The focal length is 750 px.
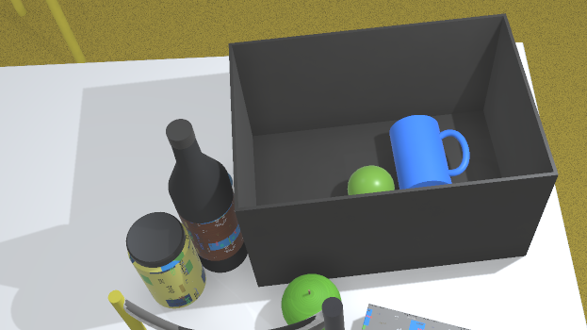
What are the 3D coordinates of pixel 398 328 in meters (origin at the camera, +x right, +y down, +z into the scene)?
(0.135, 0.211, 0.965)

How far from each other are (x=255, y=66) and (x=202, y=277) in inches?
11.87

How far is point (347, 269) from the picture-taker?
3.382 ft

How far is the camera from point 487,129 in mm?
1160

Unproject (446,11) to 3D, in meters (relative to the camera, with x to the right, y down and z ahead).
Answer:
(0.485, -0.487, 2.339)

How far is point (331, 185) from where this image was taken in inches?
44.49

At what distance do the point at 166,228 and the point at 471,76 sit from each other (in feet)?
1.642

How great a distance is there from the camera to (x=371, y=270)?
1.040 meters

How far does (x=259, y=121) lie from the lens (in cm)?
115.8

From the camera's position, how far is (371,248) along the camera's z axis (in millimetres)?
983

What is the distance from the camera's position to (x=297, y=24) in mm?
2359

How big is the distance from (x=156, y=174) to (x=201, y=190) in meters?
0.288

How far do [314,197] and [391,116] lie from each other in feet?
0.604

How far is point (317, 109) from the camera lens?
3.756 feet

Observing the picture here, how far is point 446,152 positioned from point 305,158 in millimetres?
218

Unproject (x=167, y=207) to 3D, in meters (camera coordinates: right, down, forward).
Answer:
(-0.190, 0.064, 1.137)

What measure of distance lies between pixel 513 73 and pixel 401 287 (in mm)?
330

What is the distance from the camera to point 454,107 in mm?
1168
